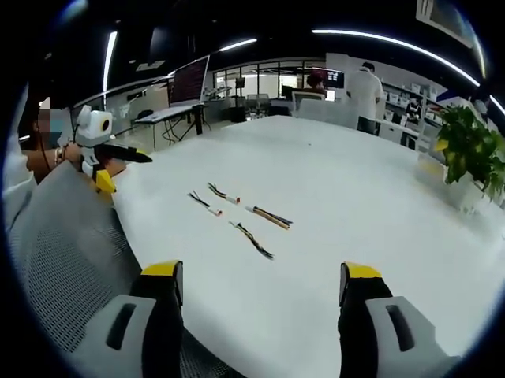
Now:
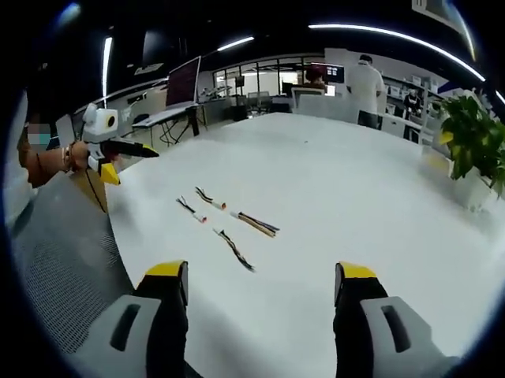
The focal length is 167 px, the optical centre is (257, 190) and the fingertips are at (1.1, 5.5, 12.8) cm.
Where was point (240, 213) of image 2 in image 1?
[255, 207]
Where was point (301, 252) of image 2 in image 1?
[314, 242]
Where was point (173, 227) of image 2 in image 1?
[188, 220]
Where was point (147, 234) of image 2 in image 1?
[160, 227]
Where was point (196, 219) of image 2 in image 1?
[211, 212]
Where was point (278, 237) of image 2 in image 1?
[291, 229]
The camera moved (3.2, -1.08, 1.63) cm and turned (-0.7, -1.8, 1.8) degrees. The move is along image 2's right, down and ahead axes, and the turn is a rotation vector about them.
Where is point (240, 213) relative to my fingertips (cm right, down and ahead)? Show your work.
Match in image 1: (255, 207)
Lens distortion: small
Without the rotation = (255, 207) rotated by (0.7, 1.8, -1.8) degrees = (261, 205)
Parallax in x = 261 - 240 = 21 px
Pixels from centre = 261 - 257 = 4 px
Depth = (focal length * move right - pixels from centre * move ahead) / parallax = (167 * 3.2 - 4 * 1.63) / 21 = (534.4 - 6.52) / 21 = 527.88 / 21 = 25.1 cm
Right of the camera = (x - centre x) * depth / focal length = (240 - 257) * 25.1 / 167 = -2.6 cm
Down from the camera = (y - centre y) * depth / focal length = (213 - 190) * 25.1 / 167 = 3.5 cm
Offset = (right, down, depth) - fingertips = (-2.6, 3.5, 25.1) - (1.1, 5.5, 12.8) = (-3.7, -2.0, 12.3) cm
Between the fingers? no
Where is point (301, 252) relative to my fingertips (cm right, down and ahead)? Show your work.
Match in image 1: (314, 242)
Lens distortion: too large to triangulate
Depth ~ 19.5 cm
Right of the camera ~ 5.5 cm
Down from the camera ~ 7.8 cm
Offset = (right, down, depth) - fingertips = (5.5, 7.8, 19.5) - (1.1, 5.5, 12.8) = (4.4, 2.3, 6.7) cm
Between the fingers? no
